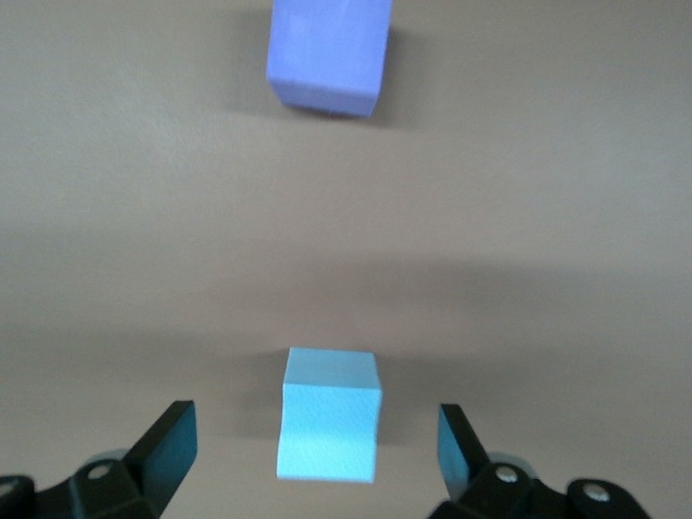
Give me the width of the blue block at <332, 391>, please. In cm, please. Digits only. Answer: 5.7
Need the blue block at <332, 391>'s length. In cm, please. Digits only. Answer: 8.1
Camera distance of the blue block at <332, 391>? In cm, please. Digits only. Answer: 24.6
